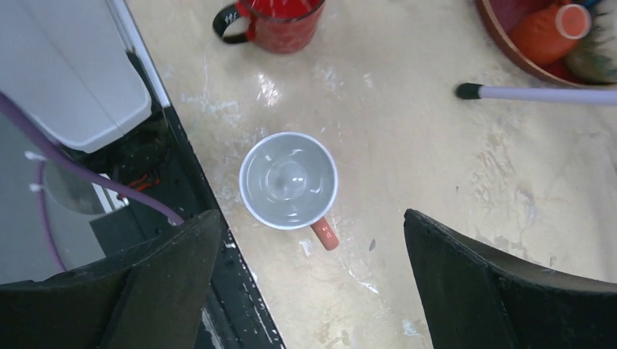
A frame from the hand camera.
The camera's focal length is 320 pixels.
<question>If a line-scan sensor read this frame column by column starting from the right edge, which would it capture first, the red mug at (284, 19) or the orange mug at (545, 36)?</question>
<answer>the orange mug</answer>
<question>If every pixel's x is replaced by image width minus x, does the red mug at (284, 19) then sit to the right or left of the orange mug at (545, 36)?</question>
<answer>right</answer>
